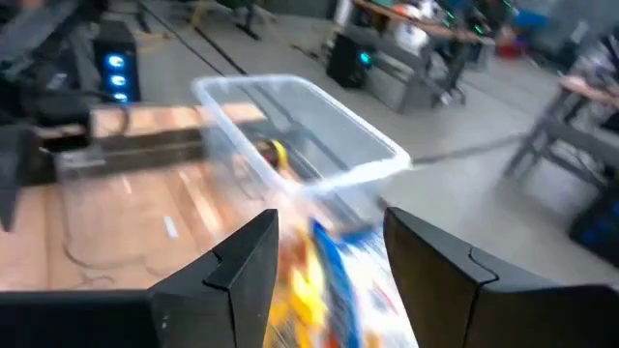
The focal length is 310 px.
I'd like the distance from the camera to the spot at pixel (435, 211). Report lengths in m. 1.99 m
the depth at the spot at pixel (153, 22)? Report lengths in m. 3.58 m
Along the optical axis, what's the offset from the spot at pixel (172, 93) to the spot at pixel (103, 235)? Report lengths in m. -2.05 m
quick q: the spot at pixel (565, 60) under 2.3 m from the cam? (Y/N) N
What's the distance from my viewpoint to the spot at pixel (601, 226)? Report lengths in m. 1.98 m
